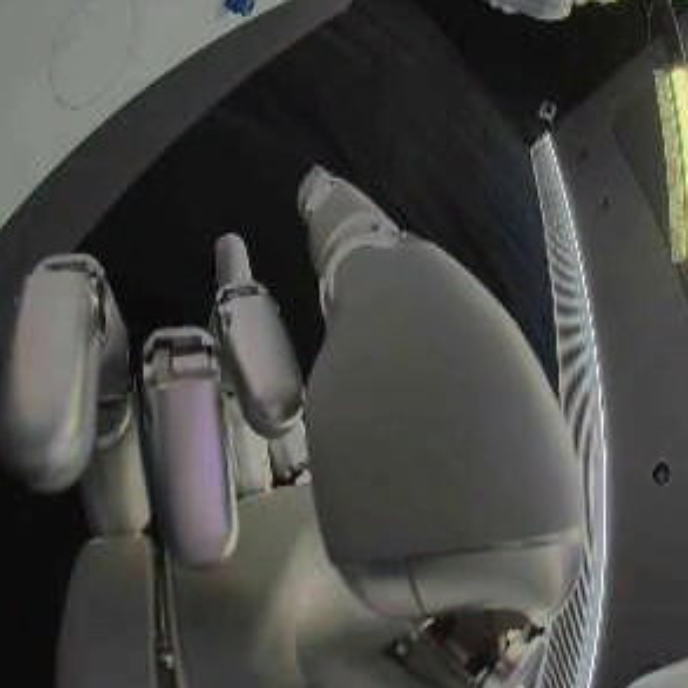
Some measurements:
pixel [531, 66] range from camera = 2032 mm.
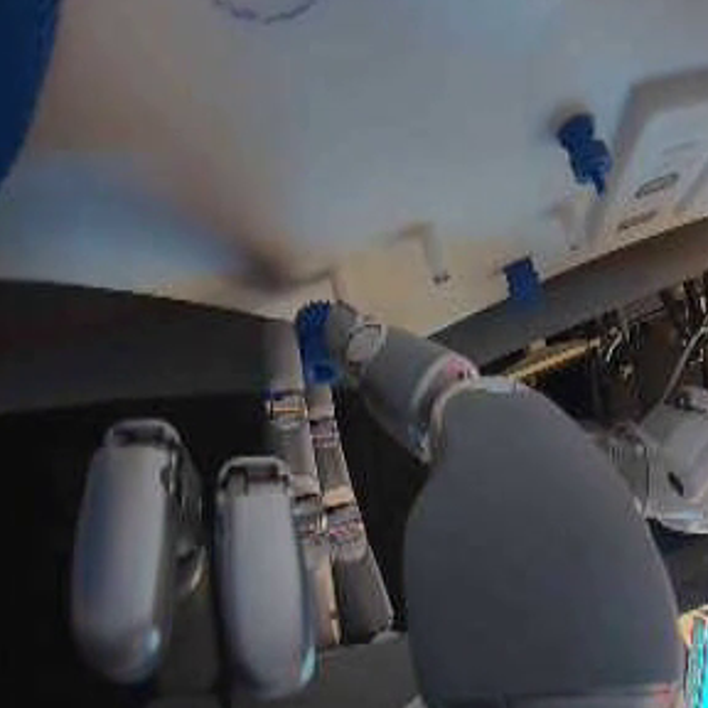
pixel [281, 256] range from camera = 123 mm.
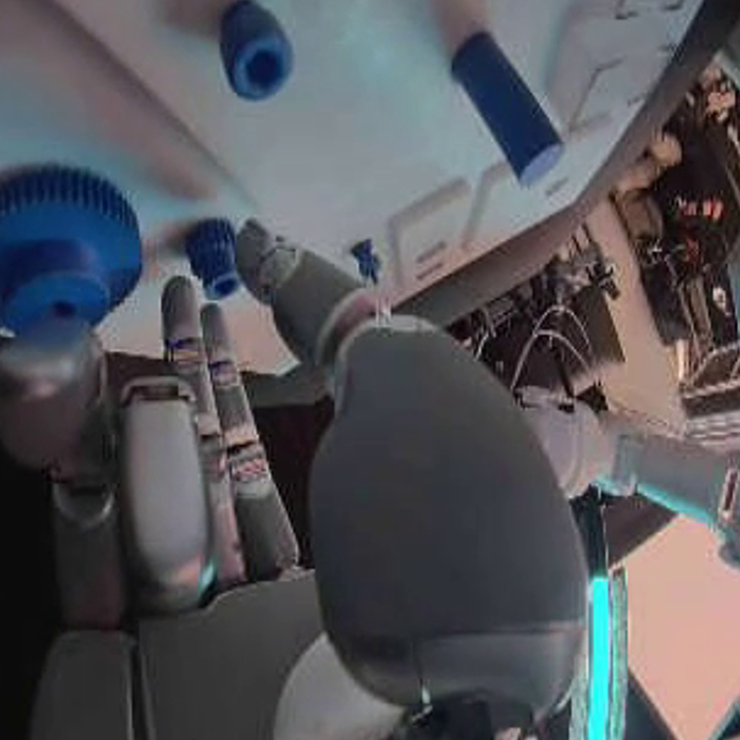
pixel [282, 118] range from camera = 86 mm.
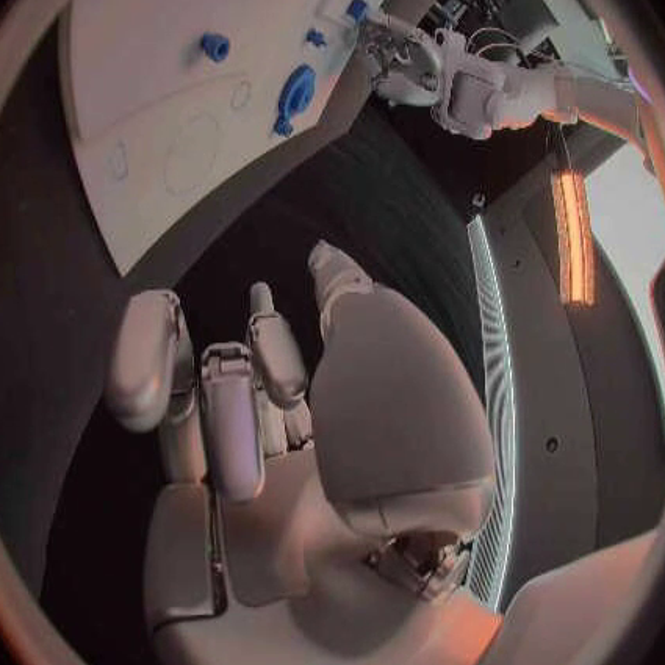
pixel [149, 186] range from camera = 107 mm.
